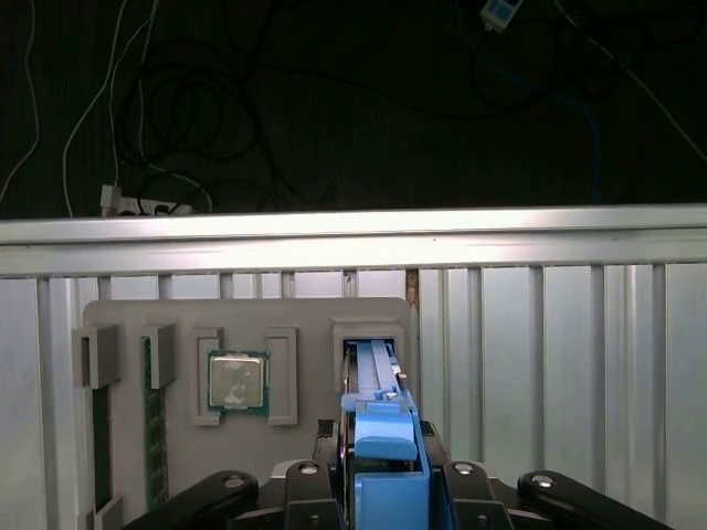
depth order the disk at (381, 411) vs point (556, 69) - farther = Point (556, 69)
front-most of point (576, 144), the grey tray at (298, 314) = The grey tray at (298, 314)
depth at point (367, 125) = 111 centimeters
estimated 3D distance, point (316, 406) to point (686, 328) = 25 centimeters
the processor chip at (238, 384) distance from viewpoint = 26 centimeters
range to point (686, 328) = 28 centimeters
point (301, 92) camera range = 110 centimeters
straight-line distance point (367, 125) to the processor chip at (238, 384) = 96 centimeters
